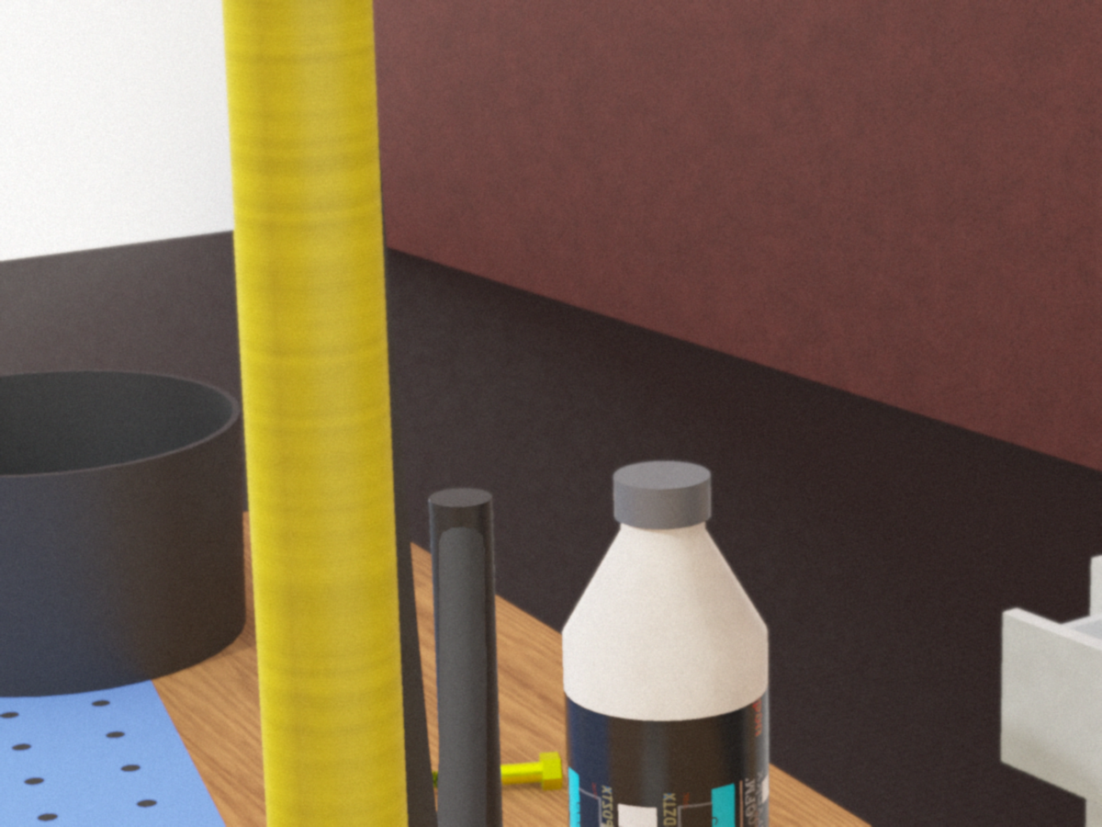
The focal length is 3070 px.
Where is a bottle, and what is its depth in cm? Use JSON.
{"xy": [666, 671], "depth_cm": 93.4}
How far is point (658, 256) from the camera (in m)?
5.117
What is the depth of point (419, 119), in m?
5.677
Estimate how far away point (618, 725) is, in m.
0.943
